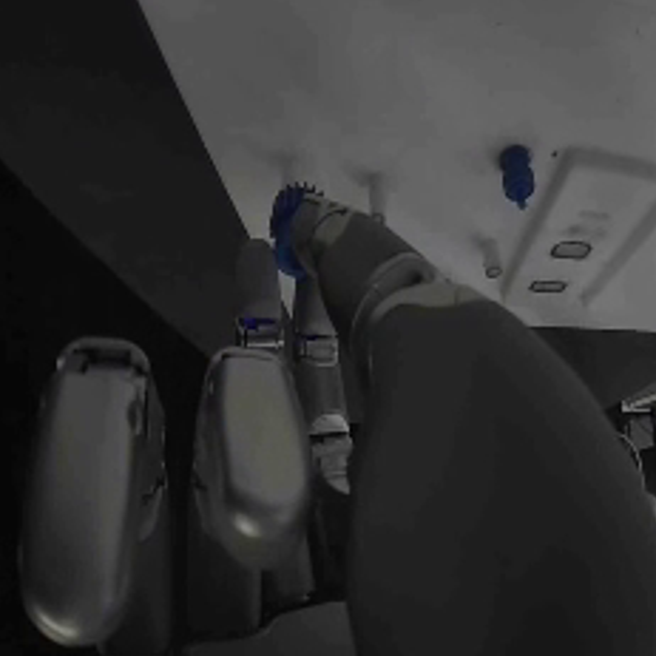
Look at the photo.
The distance from the camera to pixel column 504, row 262 is 21.4 centimetres.
Going straight from pixel column 435, row 188 to pixel column 651, row 330 covers 25.7 centimetres.
By my estimate, pixel column 435, row 188 is 17.4 centimetres from the camera.
Straight-line distance, pixel column 504, row 262 to pixel column 242, row 197: 15.2 centimetres.
The distance between the lens and pixel column 651, row 330 is 26.3 centimetres.
Of pixel column 242, row 197 and pixel column 575, row 89, the more remote from the camera is pixel column 242, row 197.
